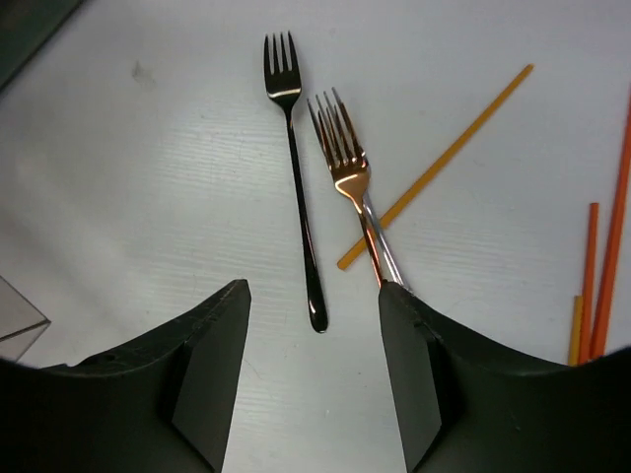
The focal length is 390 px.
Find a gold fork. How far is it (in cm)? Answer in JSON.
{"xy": [347, 165], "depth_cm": 26.1}
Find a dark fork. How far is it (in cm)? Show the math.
Pixel: (283, 84)
Endpoints: (274, 35), (326, 329)
Span in pixels = sqrt((326 - 274)^2 + (329 - 35)^2) = 299 px
True span ≈ 20.9 cm
Distance = focal length * true span / span in pixels = 390 * 20.9 / 299 = 27.3 cm
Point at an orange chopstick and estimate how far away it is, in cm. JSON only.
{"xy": [605, 295], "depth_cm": 25.0}
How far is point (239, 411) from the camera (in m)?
0.27
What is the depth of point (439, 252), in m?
0.26
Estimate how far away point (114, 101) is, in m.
0.28
